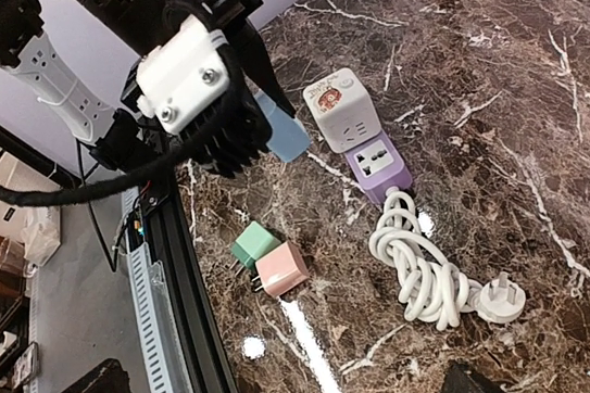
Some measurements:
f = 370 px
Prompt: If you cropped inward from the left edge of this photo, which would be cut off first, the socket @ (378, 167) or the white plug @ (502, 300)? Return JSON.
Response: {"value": "the socket"}

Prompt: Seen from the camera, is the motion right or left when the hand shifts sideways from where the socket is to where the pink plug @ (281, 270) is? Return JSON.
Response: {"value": "left"}

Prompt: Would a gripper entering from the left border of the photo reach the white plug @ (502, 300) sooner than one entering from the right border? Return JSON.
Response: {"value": "no"}

